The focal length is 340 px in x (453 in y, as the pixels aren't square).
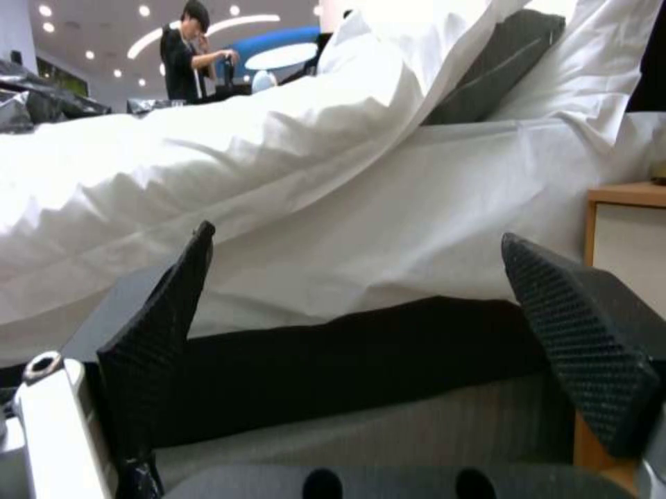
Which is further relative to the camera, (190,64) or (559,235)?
(190,64)

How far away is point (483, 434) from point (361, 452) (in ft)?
0.837

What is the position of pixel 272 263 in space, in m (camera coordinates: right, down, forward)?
(-0.082, 0.015, 0.448)

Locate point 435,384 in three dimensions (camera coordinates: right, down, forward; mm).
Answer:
(169, 172, 563)

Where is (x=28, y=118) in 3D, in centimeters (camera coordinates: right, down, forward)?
(-41.5, -13.1, 45.5)

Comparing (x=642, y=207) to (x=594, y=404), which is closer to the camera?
(x=594, y=404)

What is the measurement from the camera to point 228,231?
16.64 inches

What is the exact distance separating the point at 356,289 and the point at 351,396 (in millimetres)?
143

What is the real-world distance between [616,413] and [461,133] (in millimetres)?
487

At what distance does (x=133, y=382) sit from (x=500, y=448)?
732 millimetres

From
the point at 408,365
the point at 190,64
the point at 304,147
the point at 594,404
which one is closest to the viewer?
the point at 594,404

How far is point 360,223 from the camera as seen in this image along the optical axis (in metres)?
0.469

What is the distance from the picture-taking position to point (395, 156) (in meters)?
0.482

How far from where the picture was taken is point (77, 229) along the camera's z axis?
15.04 inches

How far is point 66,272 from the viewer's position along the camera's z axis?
1.268 feet

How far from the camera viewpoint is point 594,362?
8.2 centimetres

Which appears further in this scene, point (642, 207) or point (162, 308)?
point (642, 207)

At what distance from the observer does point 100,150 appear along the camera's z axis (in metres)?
0.401

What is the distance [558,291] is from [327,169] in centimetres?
36.0

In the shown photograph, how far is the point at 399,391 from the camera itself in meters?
0.545

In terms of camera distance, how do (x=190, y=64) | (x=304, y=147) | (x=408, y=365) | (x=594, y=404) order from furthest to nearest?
(x=190, y=64) > (x=408, y=365) > (x=304, y=147) > (x=594, y=404)

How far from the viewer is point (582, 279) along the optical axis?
89 millimetres

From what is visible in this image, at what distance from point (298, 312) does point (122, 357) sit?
1.299 ft
